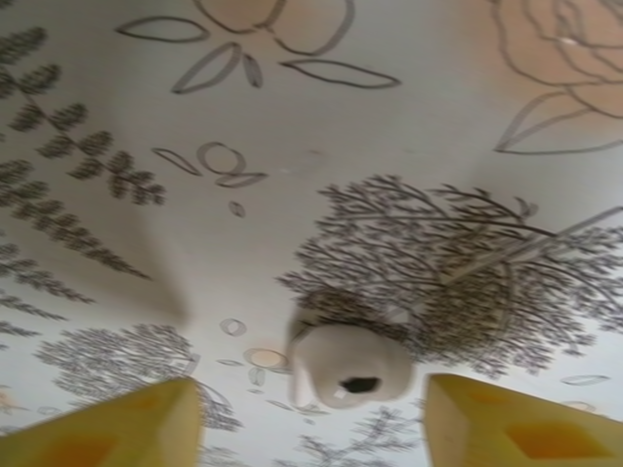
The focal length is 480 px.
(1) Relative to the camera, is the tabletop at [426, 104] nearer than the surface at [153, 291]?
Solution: Yes.
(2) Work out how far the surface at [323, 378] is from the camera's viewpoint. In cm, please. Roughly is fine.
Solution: 9 centimeters.
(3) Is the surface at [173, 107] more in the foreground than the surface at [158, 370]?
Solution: Yes.
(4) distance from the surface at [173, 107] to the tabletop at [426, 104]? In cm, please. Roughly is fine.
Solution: 3 centimeters.
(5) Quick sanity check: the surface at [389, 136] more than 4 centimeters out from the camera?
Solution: Yes.
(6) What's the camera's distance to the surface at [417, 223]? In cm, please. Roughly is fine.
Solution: 7 centimeters.
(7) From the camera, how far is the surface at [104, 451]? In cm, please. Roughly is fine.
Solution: 7 centimeters.
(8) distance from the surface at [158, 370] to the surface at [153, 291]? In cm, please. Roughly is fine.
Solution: 4 centimeters.
